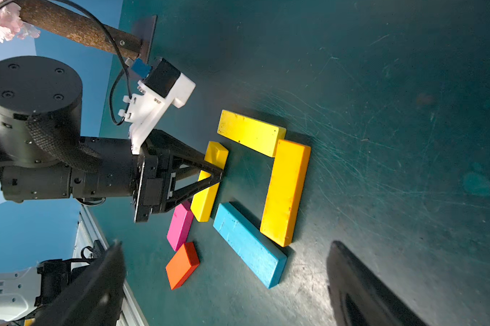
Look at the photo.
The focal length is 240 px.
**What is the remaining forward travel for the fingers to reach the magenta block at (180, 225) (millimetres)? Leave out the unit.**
184

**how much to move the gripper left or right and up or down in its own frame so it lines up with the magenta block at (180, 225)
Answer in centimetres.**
5.7 left; 17.8 down

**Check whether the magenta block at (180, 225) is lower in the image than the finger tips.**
no

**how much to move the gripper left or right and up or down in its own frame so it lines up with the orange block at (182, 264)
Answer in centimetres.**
5.1 left; 21.0 down

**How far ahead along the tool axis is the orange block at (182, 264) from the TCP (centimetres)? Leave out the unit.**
15.1

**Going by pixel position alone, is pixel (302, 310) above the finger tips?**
no

